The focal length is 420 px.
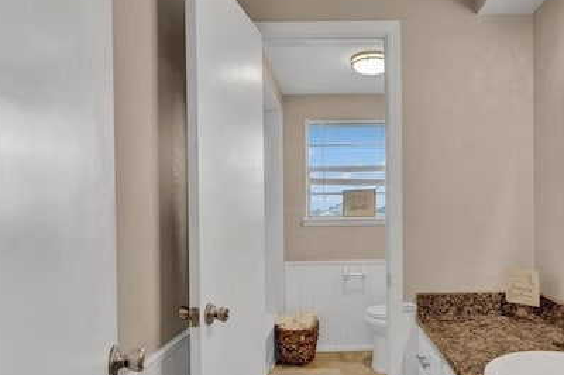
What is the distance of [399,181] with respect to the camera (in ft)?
6.26

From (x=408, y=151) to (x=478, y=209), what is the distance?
1.44ft

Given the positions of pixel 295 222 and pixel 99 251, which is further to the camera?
pixel 295 222

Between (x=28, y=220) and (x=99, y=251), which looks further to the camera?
(x=99, y=251)

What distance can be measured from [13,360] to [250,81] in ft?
4.62

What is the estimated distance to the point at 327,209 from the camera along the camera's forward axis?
3817 mm

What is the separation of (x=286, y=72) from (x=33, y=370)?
2949 mm

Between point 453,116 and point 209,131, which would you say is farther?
point 453,116

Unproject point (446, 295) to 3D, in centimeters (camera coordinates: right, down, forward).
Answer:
(78, 51, 185)

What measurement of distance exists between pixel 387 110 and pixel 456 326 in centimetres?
103

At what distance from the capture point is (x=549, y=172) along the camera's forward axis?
5.67 feet

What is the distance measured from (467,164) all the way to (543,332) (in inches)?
31.8

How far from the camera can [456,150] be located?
190 centimetres

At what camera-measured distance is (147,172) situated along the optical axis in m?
1.34

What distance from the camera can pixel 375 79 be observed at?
11.3 ft

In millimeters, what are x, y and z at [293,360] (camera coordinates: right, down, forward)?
(106, 1389, 3293)

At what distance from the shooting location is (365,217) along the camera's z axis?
3.71m

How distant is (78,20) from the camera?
0.79 metres

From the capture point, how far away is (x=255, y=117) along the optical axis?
1848 mm

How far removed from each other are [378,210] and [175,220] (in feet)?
8.34

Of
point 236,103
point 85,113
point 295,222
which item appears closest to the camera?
point 85,113

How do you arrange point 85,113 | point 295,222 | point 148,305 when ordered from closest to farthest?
1. point 85,113
2. point 148,305
3. point 295,222

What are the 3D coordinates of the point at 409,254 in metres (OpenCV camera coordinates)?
(0.61, 0.32, 1.90)
